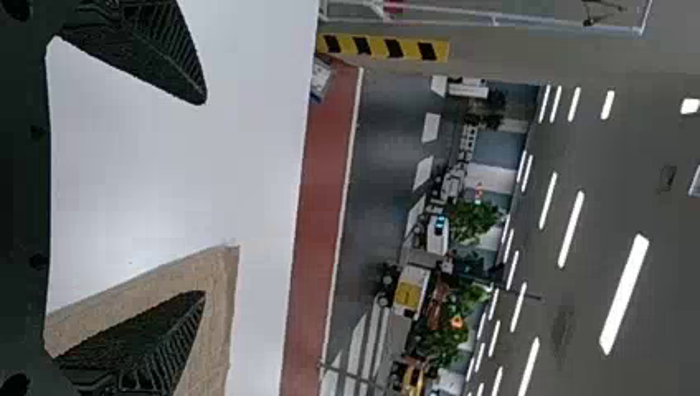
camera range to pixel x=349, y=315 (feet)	14.0
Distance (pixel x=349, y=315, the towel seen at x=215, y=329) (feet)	13.2
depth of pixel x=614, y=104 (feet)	16.8
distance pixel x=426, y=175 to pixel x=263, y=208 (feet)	25.2
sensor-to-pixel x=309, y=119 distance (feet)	7.7
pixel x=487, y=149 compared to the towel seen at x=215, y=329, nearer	towel seen at x=215, y=329
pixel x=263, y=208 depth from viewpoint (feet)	1.7
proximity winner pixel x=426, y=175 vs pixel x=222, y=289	pixel x=222, y=289
